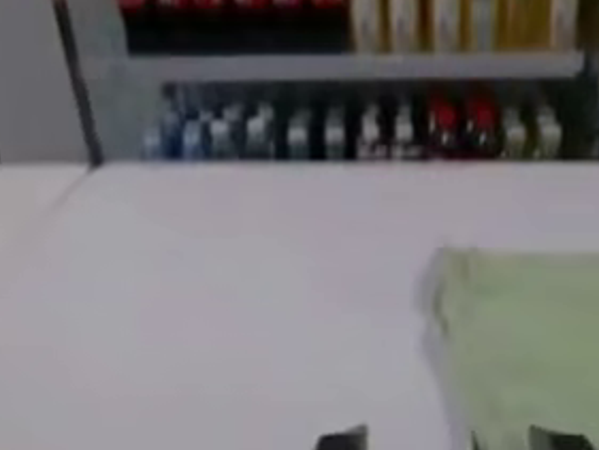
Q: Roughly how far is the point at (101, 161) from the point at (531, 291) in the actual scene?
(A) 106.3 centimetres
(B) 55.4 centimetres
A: (A)
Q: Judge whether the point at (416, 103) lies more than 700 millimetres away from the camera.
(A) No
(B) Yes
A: (B)
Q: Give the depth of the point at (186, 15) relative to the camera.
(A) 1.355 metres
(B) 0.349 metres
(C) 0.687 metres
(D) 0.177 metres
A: (A)
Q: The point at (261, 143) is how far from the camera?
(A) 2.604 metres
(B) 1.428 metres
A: (B)
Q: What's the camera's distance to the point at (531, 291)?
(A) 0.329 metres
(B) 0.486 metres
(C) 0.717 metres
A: (B)
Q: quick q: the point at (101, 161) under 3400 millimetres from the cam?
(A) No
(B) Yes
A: (B)
